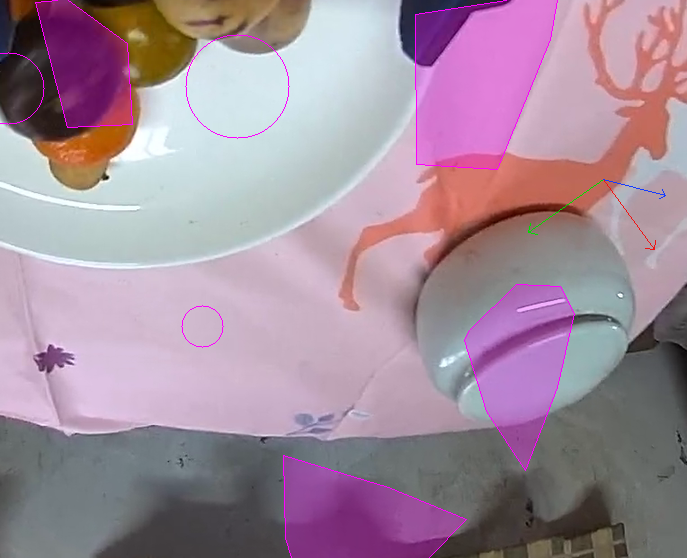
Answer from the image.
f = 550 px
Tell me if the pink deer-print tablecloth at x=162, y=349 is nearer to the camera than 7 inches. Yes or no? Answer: No.
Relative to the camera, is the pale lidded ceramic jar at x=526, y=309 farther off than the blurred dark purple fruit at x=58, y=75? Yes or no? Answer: Yes.
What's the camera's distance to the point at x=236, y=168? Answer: 9.4 inches.
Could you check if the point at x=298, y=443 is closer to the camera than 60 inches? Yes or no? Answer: Yes.
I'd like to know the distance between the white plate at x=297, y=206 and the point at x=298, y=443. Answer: 30.5 inches.
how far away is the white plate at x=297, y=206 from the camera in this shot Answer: 9.5 inches.
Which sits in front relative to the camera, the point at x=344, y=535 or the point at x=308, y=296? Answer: The point at x=308, y=296.
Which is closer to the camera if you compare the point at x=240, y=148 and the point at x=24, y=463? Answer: The point at x=240, y=148.
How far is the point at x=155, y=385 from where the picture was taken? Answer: 15.7 inches.
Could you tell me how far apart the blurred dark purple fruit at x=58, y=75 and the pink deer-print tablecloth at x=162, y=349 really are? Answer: 9.9 inches.
